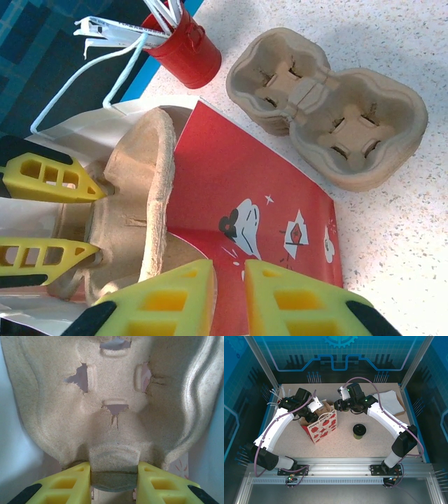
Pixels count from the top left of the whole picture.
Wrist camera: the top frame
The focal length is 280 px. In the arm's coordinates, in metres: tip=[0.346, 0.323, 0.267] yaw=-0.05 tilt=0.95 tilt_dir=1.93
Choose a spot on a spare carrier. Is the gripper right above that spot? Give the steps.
Spare carrier: at (329, 126)
Where the gripper would land: (339, 278)
Gap right in the picture ≈ 0.019 m (measured in the arm's xy plane; from this camera angle, the point appears left of the landing spot)
Gap up in the picture ≈ 0.156 m
Picture right, in the arm's axes = (cos(yaw), sin(yaw)) = (cos(-0.05), sin(-0.05)) = (0.999, -0.050)
Picture up, in the arm's axes = (-sin(yaw), cos(yaw)) = (0.050, 0.999)
Move = gap right × picture right + gap up × picture up = 0.019 × (0.999, -0.050) + 0.156 × (0.050, 0.999) = (0.027, 0.155) m
New position = tip + move = (0.346, 0.323) + (0.027, 0.155) = (0.373, 0.478) m
Length of the move = √(0.027² + 0.155²) = 0.157 m
Lined up (within 0.02 m)? 0.157 ≥ 0.02, so no
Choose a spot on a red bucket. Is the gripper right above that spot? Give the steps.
Red bucket: at (182, 49)
Where the gripper would land: (339, 278)
Gap right in the picture ≈ -0.169 m
Gap up in the picture ≈ 0.334 m
Picture right, in the arm's axes = (cos(yaw), sin(yaw)) = (cos(-0.05), sin(-0.05)) = (0.999, -0.050)
Picture up, in the arm's axes = (-sin(yaw), cos(yaw)) = (0.050, 0.999)
Move = gap right × picture right + gap up × picture up = -0.169 × (0.999, -0.050) + 0.334 × (0.050, 0.999) = (-0.152, 0.342) m
New position = tip + move = (0.346, 0.323) + (-0.152, 0.342) = (0.194, 0.665) m
Length of the move = √((-0.152)² + 0.342²) = 0.374 m
Lined up (within 0.02 m)? 0.374 ≥ 0.02, so no
